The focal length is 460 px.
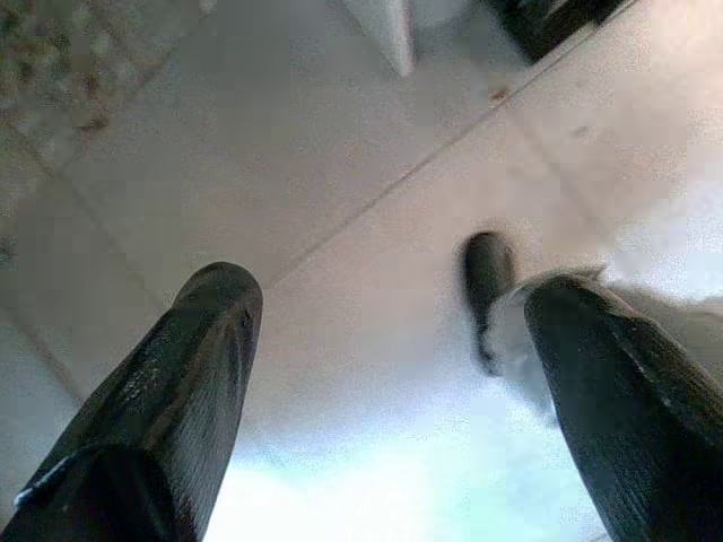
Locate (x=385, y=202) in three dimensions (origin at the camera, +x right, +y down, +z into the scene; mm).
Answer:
(28, -92, 636)

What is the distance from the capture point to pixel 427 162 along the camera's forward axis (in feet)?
2.036

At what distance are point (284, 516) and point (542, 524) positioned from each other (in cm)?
39.8

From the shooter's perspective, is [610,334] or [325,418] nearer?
[610,334]

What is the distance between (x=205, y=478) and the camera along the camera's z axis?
70 millimetres

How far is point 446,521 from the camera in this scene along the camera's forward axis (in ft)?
2.273

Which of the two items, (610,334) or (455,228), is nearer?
(610,334)

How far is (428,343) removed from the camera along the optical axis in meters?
0.655

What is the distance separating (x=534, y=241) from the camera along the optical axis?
0.618m

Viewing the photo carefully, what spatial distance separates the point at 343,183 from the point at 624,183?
1.216 feet

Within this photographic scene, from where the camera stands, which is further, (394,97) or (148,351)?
(394,97)

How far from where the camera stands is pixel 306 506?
725mm

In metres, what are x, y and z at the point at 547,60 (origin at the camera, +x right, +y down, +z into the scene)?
(0.234, -0.268, 0.585)

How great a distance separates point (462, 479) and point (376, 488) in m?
0.132

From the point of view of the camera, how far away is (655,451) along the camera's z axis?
63mm

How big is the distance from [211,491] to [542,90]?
2.075ft

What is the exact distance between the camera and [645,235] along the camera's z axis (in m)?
0.600

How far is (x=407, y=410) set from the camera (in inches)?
26.50

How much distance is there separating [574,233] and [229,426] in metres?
0.615

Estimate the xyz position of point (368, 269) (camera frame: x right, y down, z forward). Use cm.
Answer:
(0.5, 0.1, 65.2)
